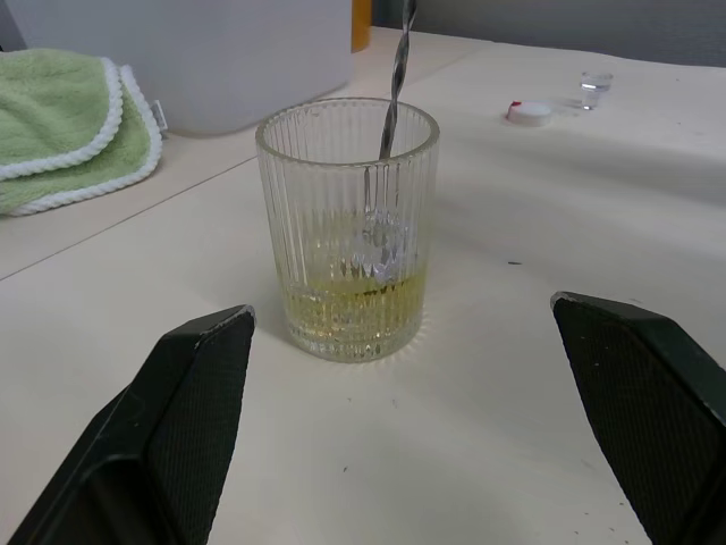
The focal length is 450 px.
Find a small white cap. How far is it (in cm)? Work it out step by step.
Location: (530, 114)
Edge pixels: (509, 111), (550, 116)
Size in the image = √((550 - 509)² + (116 - 111)²) = 41 px
True size ≈ 3.7 cm
Distance = focal length · true size / size in the image = 450 · 3.7 / 41 = 40.6 cm
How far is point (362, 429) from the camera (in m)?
0.174
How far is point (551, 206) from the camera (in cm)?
30.0
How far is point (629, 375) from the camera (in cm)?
7.4
